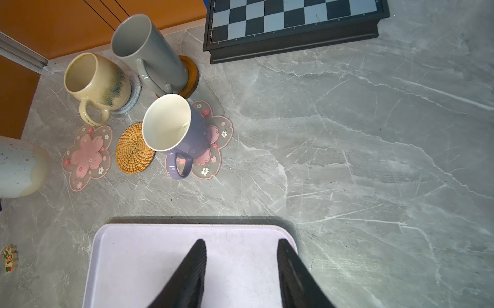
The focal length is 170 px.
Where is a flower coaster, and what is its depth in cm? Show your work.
Position in the image: (206, 165)
Opposite edges: (212, 109), (212, 177)
Size in the image = 177 - 109 = 68 px
Actual size: about 12.7 cm
Depth = focal length * actual size / size in the image = 170 * 12.7 / 68 = 31.8 cm
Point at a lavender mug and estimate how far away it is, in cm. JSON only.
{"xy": [175, 132], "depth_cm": 33.4}
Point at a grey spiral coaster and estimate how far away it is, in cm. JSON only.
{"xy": [136, 86], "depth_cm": 41.7}
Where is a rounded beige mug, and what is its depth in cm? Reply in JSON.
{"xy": [96, 81], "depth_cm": 32.7}
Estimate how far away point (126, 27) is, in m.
0.294
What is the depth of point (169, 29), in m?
0.447
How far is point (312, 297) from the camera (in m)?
0.059
